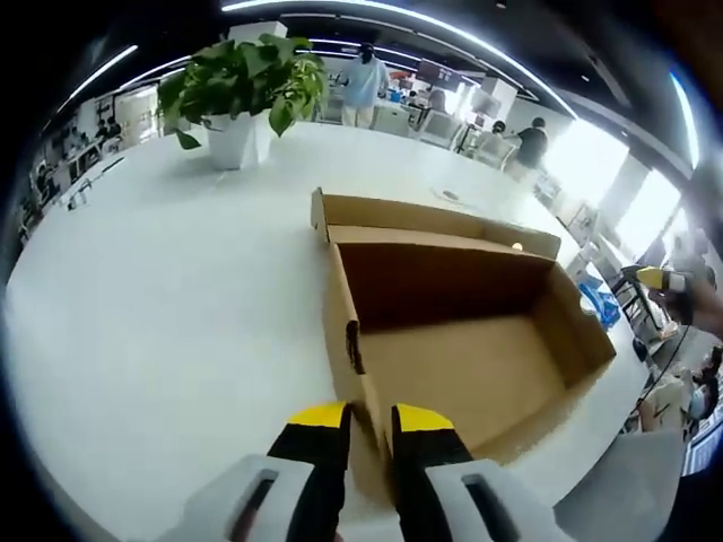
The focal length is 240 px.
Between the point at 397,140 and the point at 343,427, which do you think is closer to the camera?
the point at 343,427

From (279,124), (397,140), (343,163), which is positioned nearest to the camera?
(279,124)

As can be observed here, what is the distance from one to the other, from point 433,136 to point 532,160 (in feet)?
4.86

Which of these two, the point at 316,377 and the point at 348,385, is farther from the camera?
the point at 316,377

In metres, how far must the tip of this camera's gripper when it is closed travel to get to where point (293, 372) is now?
0.09

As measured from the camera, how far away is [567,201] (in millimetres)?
2989

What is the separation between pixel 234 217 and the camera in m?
0.29

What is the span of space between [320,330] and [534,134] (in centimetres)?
352.6

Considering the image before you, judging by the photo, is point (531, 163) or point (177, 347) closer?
point (177, 347)

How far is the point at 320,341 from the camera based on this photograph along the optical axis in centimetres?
20.5

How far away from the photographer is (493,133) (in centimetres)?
214.0

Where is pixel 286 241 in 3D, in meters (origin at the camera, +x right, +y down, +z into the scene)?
(-0.107, -0.065, 0.277)

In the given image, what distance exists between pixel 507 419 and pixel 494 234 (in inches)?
11.03

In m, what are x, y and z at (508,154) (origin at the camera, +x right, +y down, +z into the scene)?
(1.732, -1.771, 2.266)

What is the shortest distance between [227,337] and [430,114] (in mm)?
2572

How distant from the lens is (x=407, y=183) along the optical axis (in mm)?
484

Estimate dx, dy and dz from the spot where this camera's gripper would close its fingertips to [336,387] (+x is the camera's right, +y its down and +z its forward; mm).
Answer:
(-25, 22, 47)

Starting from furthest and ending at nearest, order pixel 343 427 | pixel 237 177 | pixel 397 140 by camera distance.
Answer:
pixel 397 140 > pixel 237 177 > pixel 343 427

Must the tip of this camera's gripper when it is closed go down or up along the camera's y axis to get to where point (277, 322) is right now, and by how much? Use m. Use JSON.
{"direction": "up", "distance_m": 0.024}

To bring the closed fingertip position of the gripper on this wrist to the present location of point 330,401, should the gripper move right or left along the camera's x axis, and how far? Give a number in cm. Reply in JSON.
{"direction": "left", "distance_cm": 3.1}

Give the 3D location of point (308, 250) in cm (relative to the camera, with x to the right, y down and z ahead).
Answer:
(-7.6, -5.2, 27.6)

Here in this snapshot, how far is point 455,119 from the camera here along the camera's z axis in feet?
6.16

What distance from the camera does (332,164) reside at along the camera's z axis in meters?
0.47

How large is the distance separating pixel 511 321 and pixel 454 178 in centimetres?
51.5

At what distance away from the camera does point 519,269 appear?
22.5cm

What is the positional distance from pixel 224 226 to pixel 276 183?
0.477ft

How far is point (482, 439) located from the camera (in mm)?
158
